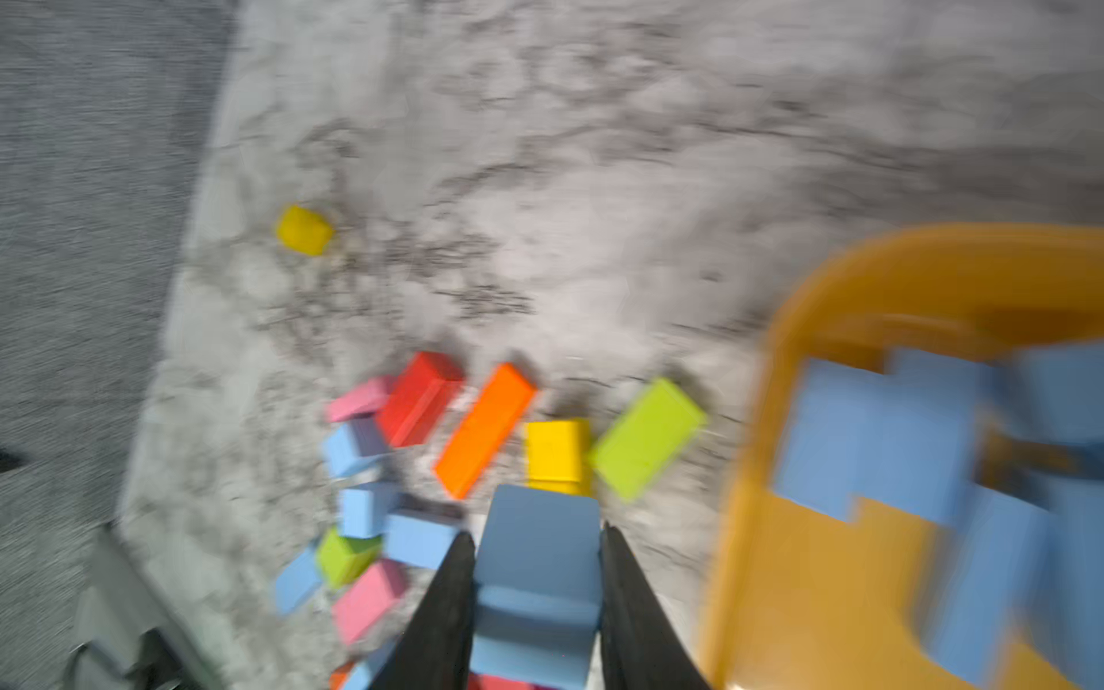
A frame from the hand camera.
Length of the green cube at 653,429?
It comes to about 62 mm.

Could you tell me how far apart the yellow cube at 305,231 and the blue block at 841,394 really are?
Close to 413 mm.

